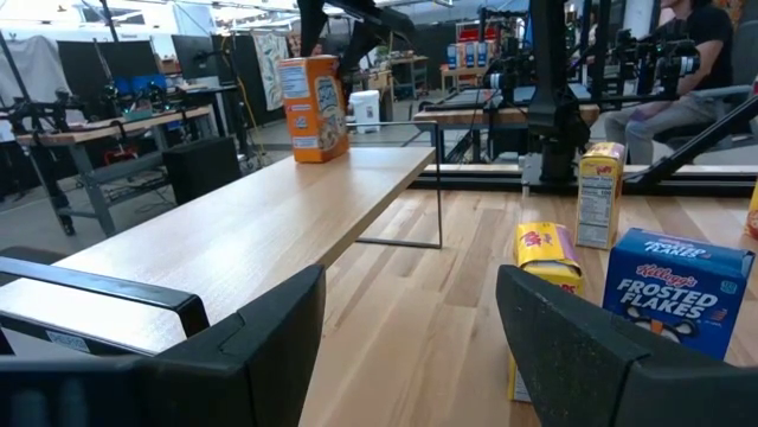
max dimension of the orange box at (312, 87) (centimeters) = 11.8
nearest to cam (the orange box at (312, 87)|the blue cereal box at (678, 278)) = blue cereal box
